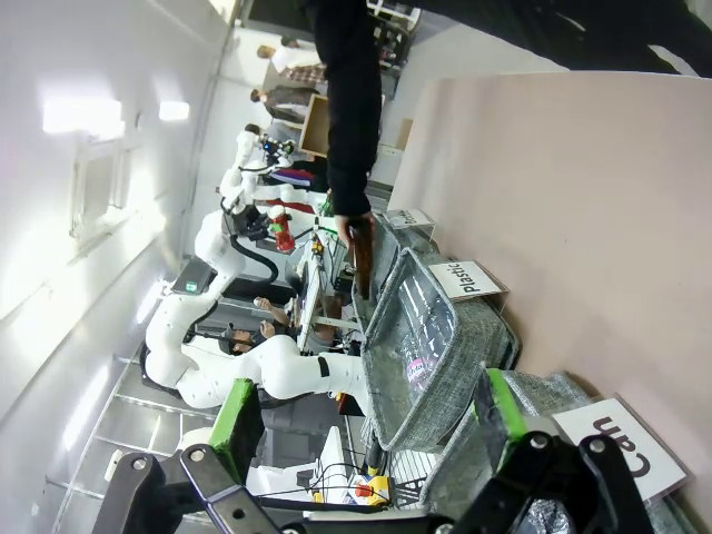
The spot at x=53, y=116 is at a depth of 187.9 cm.
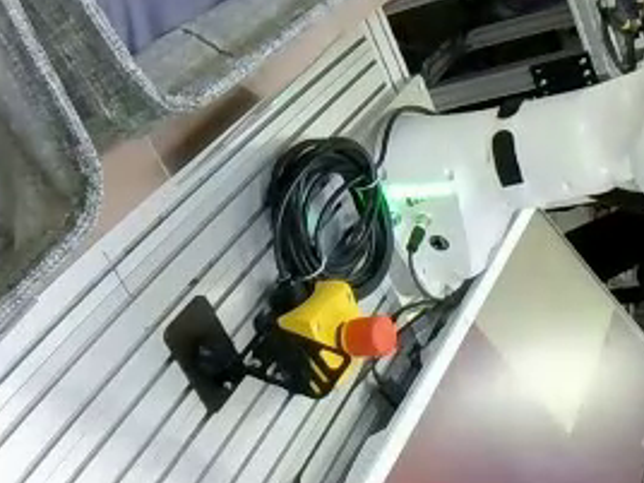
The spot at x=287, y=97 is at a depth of 85.8 cm.
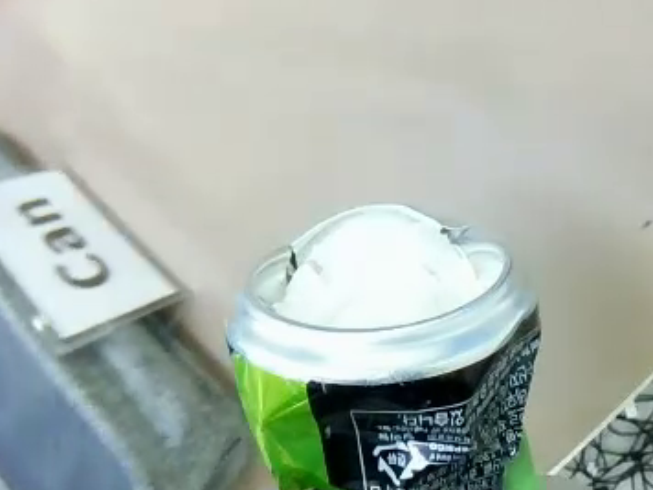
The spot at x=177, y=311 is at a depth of 34.8 cm.
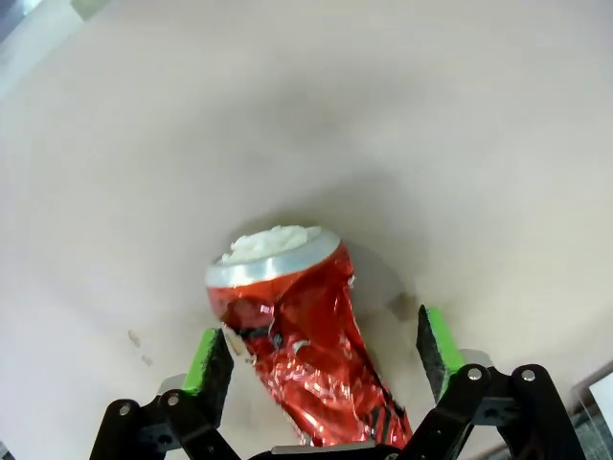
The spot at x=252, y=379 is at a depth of 16.6 cm.
